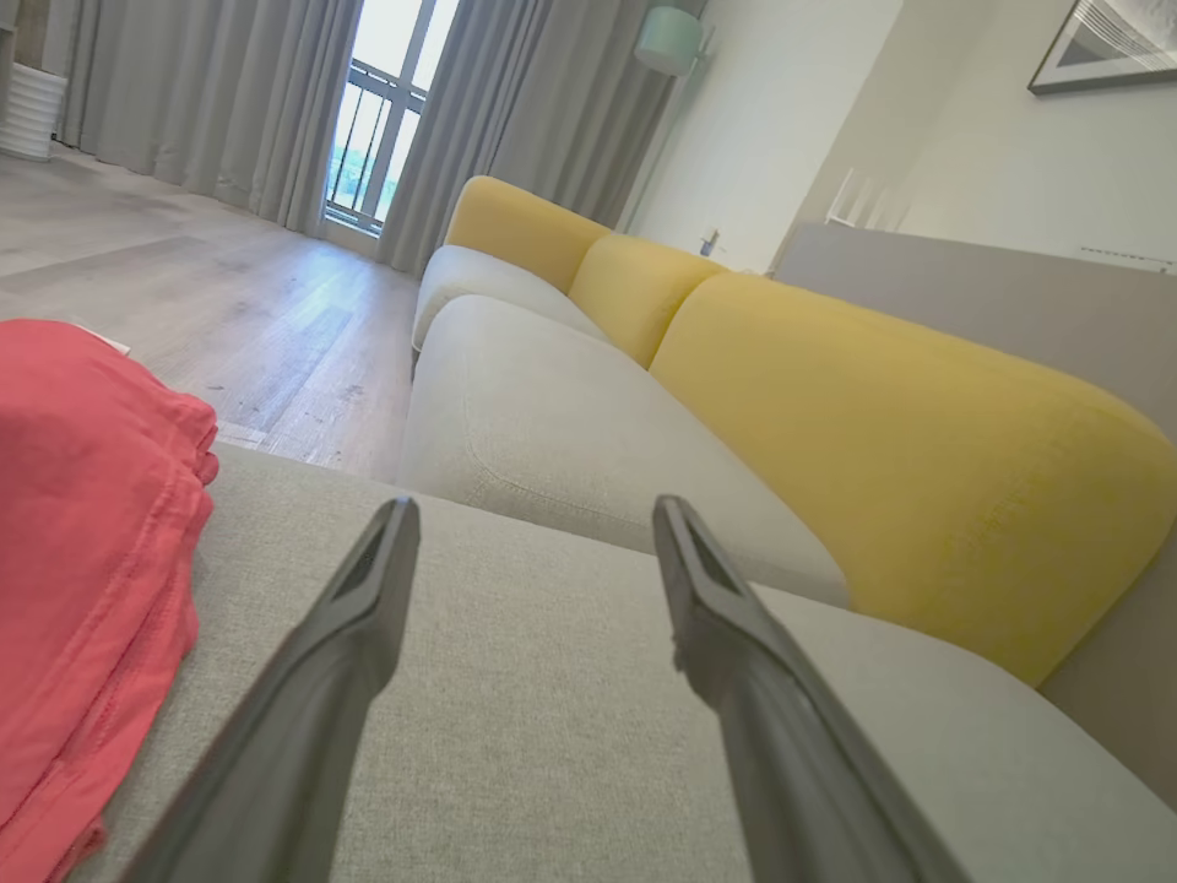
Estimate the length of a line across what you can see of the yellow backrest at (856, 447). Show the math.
Physical size ≈ 109.2 cm
Edges: (654, 362), (1141, 568)
Size in the image = √((1141 − 654)² + (568 − 362)²) = 529 px
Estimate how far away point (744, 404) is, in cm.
121.1
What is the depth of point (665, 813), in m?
0.250
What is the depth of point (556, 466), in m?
0.670
